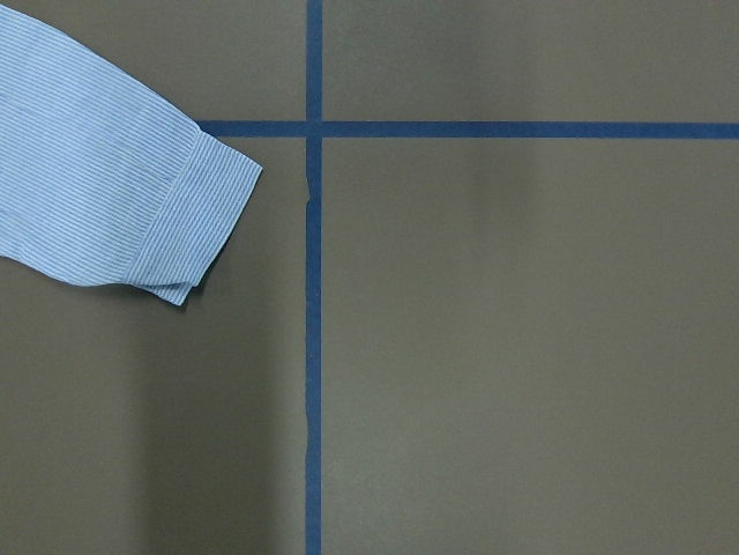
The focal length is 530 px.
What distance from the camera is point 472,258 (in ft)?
1.110

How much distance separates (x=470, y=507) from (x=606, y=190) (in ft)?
0.722

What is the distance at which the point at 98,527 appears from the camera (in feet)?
1.121

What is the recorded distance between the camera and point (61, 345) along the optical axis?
0.339m

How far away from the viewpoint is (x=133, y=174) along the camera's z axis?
0.332 m

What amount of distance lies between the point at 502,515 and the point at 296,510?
0.133 metres

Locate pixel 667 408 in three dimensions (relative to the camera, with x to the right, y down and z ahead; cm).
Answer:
(19.1, 8.6, 34.3)

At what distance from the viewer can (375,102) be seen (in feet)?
1.097

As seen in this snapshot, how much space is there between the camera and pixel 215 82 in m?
0.334

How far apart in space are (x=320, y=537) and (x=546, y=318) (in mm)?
202

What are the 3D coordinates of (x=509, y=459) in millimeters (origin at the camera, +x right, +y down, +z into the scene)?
(89, 118, 343)

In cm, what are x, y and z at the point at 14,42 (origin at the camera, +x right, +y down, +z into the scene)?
(-22.3, -14.6, 33.2)

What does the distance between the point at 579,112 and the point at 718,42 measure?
99 millimetres

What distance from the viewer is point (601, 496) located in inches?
13.56

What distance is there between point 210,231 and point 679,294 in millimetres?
300

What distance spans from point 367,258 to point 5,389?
0.246 metres

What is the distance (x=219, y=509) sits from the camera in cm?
34.2

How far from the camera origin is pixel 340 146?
1.100 ft
